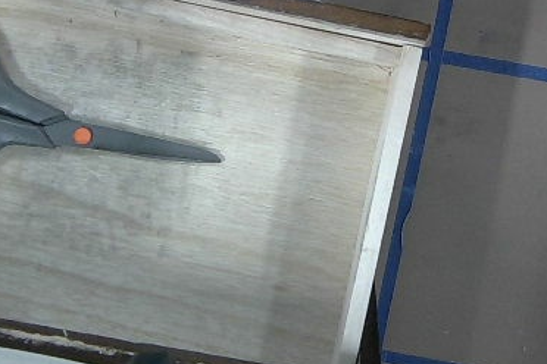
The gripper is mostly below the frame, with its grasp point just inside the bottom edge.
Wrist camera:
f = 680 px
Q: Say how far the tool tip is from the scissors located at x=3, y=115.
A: 31.1 cm
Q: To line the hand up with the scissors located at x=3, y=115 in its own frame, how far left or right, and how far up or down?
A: left 20.0 cm, up 3.3 cm
